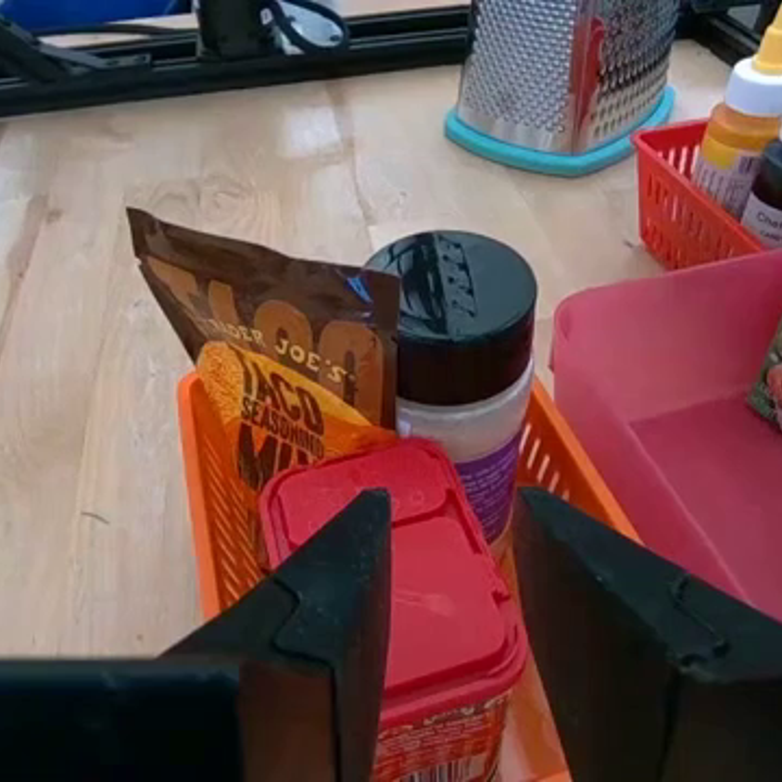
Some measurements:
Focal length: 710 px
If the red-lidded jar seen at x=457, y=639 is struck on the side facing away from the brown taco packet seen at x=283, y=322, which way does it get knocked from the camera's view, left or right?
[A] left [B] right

[A]

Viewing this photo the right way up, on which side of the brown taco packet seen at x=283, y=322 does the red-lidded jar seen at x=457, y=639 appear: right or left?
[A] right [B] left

[A]

